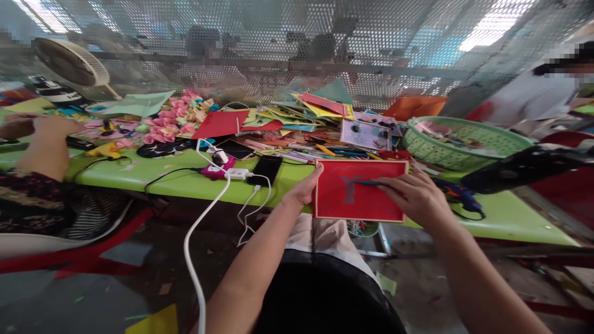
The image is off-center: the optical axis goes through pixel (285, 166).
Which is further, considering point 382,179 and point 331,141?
point 331,141

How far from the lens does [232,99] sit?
752 mm

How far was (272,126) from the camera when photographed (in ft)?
1.657

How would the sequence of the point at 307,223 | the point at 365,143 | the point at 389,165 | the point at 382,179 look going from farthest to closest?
the point at 307,223 > the point at 365,143 > the point at 389,165 > the point at 382,179

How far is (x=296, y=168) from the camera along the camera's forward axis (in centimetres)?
45.7

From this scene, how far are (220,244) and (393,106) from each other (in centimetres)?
140.3

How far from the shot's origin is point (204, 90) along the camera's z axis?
28.70 inches

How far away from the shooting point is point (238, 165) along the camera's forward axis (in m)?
0.460

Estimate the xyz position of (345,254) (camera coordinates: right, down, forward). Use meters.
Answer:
(0.195, 0.377, 0.475)

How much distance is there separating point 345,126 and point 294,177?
31.1 cm

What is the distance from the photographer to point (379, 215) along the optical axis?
33.3cm

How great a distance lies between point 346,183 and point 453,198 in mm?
297

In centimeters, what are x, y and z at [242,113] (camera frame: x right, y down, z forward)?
(-18.9, -32.1, 65.8)

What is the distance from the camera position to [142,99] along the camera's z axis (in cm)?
71.0

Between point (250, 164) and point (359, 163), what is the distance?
0.309 meters

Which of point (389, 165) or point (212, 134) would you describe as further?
point (212, 134)

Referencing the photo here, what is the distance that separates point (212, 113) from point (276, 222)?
668 millimetres

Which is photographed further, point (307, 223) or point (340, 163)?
point (307, 223)

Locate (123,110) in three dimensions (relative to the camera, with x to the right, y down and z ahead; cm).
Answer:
(-73.3, -34.0, 66.7)

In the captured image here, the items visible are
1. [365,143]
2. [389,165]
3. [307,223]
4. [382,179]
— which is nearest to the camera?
[382,179]

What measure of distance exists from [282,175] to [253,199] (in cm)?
12.0

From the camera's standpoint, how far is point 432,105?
0.604m

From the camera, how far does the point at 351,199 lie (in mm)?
341
